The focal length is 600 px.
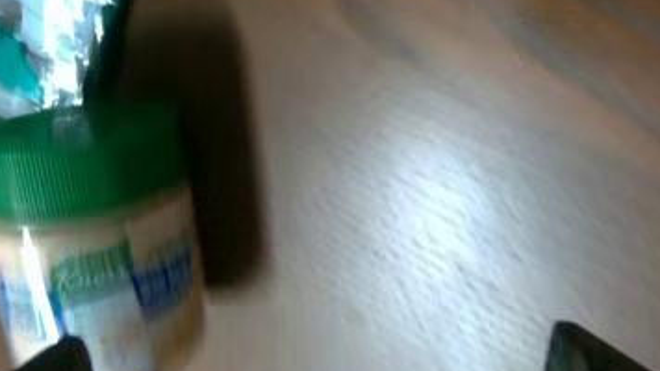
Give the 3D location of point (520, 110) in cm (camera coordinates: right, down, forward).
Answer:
(4.8, -1.9, 15.2)

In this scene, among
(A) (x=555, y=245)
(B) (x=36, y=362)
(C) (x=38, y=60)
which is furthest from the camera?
(C) (x=38, y=60)

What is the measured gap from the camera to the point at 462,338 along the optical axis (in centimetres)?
18.3

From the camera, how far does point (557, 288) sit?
0.163 meters

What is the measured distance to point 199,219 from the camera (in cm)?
22.2

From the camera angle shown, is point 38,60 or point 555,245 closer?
point 555,245

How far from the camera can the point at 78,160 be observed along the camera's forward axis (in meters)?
0.168

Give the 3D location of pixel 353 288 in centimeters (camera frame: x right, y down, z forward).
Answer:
(0.7, 3.3, 19.8)

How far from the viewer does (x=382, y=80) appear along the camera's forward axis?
168 mm

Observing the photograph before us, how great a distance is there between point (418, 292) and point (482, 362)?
0.028m

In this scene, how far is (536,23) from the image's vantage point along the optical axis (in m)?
0.143

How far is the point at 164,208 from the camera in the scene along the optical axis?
18.7 centimetres

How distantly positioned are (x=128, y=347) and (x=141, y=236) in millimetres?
35

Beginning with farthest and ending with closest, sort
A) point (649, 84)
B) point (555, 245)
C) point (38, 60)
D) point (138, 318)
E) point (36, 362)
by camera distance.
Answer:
point (38, 60) > point (138, 318) > point (555, 245) > point (649, 84) > point (36, 362)

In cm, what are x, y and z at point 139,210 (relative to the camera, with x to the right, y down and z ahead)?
(-5.7, 0.7, 17.9)

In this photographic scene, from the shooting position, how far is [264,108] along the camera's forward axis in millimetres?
191

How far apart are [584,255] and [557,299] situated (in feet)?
0.051

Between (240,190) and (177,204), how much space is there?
0.024 metres

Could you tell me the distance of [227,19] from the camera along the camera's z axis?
7.33 inches

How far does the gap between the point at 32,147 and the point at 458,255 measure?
0.126m

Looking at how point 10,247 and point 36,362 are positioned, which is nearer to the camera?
point 36,362

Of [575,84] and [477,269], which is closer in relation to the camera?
[575,84]

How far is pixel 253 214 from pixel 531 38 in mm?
108
